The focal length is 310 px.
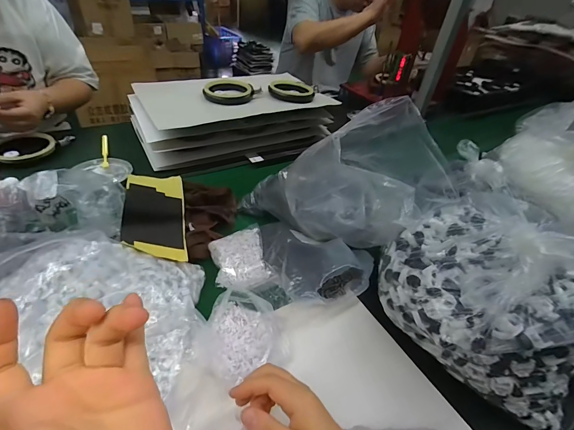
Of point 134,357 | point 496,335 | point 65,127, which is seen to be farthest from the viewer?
point 65,127

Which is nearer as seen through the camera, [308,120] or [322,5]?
[308,120]

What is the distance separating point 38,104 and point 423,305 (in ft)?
2.978

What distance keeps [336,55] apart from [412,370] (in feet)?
4.549

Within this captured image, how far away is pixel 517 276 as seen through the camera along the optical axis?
31.1cm

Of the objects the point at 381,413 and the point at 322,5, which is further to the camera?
the point at 322,5

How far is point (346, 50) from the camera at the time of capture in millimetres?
1438

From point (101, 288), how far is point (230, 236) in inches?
8.29

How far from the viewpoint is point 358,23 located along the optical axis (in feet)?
3.729

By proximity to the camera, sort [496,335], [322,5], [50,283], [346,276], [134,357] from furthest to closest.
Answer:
[322,5] > [346,276] > [50,283] > [496,335] > [134,357]

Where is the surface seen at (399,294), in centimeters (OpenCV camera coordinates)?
(13.6, 9.6, 37.3)

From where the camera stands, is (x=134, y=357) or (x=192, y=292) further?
(x=192, y=292)

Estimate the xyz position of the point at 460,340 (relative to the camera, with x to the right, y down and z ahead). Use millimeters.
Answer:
(185, 134, 329)

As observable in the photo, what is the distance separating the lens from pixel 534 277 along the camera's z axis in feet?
1.032

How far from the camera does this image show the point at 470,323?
0.330m

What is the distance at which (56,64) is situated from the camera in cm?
84.9

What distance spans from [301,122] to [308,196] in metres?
0.465

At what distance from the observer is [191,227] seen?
0.540 m

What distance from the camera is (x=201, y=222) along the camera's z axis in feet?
1.829

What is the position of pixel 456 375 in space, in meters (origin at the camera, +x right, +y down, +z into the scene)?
(0.217, 0.205, 0.395)

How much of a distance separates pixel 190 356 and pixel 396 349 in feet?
0.944

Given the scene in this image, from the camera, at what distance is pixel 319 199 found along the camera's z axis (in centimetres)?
46.5

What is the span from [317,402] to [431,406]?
0.197 metres
